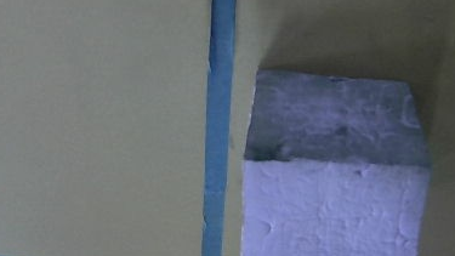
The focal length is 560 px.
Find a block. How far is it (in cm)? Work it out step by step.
Location: (335, 165)
Edges: (244, 174), (427, 186)
Apparent size = √((427 − 244)² + (186 − 174)²) = 183 px
Physical size ≈ 5.9 cm
Distance = focal length × physical size ÷ apparent size = 560 × 5.9 ÷ 183 = 18.1 cm
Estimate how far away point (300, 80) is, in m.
0.22
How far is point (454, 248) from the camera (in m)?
0.27
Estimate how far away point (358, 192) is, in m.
0.18
